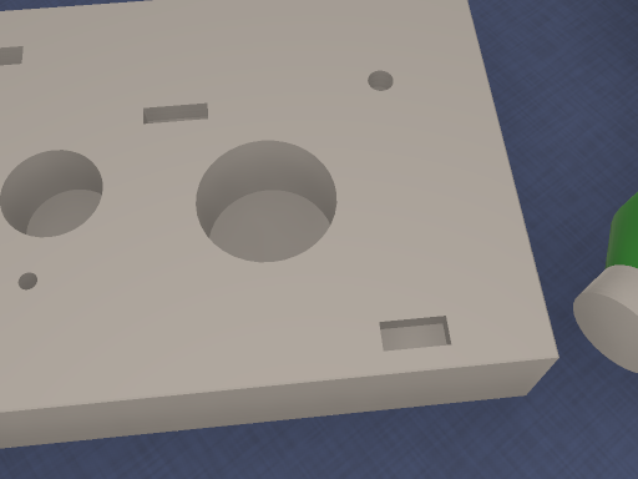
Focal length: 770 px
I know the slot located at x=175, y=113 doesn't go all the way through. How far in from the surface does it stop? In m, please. 0.007
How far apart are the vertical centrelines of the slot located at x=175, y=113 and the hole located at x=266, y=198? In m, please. 0.043
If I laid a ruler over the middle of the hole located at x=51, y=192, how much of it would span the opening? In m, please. 0.030
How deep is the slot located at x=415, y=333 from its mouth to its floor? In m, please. 0.006
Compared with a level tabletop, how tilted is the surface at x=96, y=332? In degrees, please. 0
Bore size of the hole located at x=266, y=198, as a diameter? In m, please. 0.042
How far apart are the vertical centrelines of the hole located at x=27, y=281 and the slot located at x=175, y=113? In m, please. 0.068
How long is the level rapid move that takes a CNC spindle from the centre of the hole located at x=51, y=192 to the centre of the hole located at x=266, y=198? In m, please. 0.064
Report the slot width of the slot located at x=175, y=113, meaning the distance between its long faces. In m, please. 0.006
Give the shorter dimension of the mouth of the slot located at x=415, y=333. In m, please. 0.008
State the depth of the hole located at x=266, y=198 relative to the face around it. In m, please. 0.029
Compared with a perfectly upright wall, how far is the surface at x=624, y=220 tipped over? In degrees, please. 15
